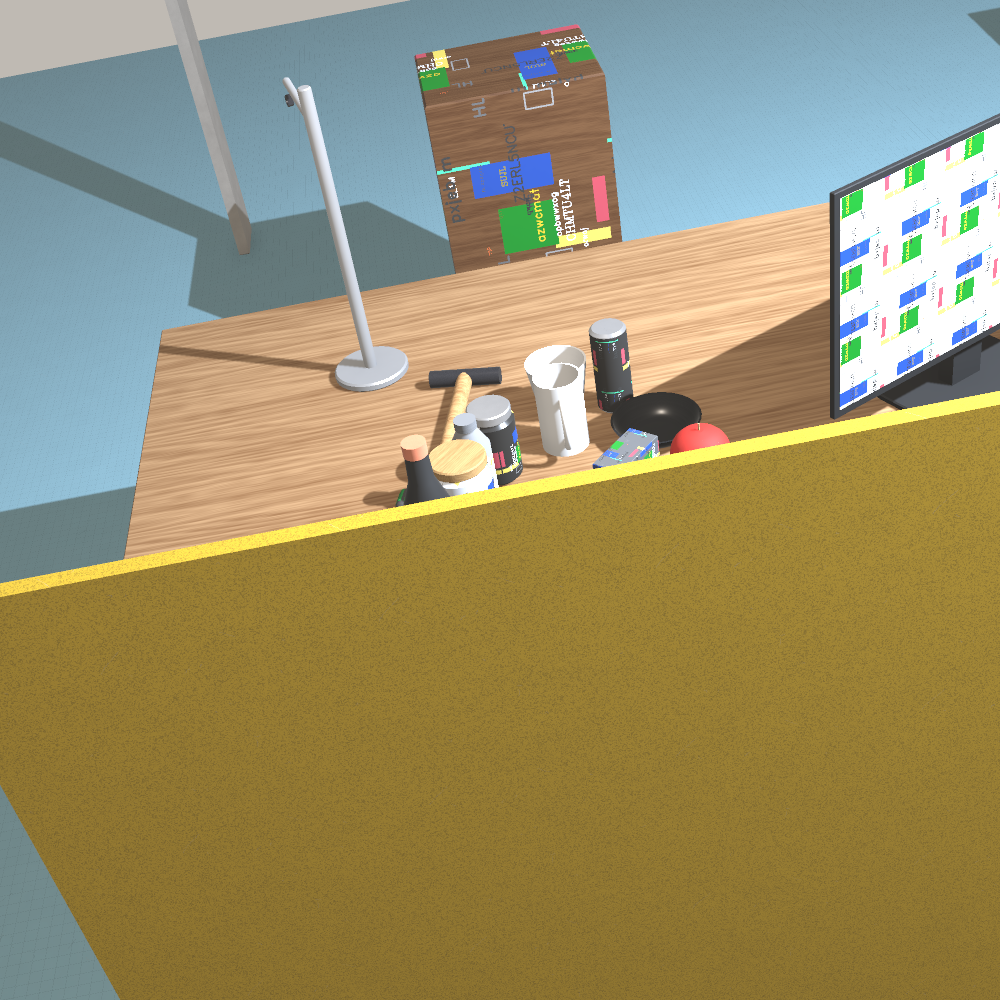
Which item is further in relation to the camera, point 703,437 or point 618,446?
point 703,437

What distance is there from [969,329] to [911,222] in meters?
0.238

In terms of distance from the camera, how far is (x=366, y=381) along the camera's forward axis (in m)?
2.126

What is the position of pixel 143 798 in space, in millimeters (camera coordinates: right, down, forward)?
(-359, 301, 1365)

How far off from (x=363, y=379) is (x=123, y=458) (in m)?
1.335

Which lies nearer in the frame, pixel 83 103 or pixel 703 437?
pixel 703 437

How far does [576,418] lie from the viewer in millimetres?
1879

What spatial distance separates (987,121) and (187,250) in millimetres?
2953

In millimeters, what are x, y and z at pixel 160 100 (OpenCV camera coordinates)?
(-1327, -1562, 5292)

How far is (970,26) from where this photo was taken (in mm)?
4650

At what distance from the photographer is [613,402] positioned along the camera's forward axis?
6.433ft

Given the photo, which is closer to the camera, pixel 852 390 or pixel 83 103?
pixel 852 390

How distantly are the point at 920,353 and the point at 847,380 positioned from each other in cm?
13.3

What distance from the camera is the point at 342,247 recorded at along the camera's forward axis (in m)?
2.029

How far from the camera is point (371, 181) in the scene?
4.363 m

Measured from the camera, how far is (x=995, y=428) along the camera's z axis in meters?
1.215

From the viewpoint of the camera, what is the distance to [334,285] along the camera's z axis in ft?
12.545
